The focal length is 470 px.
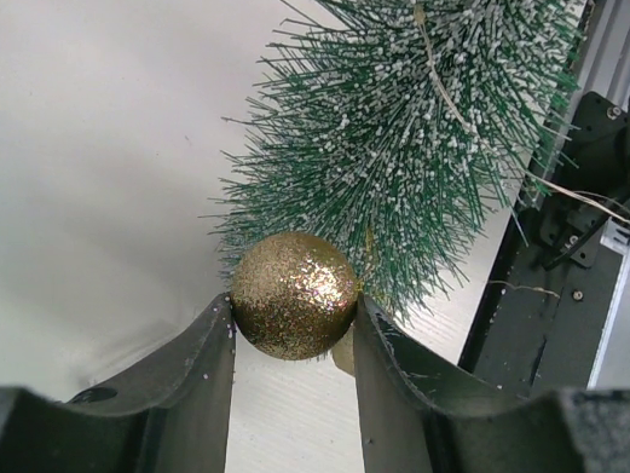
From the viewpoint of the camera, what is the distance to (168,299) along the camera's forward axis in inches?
15.02

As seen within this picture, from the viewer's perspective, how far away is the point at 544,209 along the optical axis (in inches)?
19.24

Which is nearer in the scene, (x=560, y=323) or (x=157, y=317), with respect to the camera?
(x=157, y=317)

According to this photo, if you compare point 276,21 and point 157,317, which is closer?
point 157,317

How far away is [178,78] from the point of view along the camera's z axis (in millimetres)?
426

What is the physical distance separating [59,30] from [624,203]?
1.913 ft

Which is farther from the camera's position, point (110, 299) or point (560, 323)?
point (560, 323)

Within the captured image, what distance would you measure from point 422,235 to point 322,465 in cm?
27.3

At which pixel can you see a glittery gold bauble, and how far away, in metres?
(294, 292), 0.127 metres

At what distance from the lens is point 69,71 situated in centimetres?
40.1

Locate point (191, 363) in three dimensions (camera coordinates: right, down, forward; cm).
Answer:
(-2.4, 2.4, 8.9)

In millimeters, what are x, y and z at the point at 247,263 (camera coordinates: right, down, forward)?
(-19, 8, 134)

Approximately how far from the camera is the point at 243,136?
16.92 inches

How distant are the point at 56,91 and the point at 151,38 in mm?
97

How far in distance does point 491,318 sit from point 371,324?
376 mm

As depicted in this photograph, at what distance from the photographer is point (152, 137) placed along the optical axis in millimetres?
408

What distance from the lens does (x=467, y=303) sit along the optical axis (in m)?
0.45

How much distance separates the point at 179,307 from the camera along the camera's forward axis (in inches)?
15.05
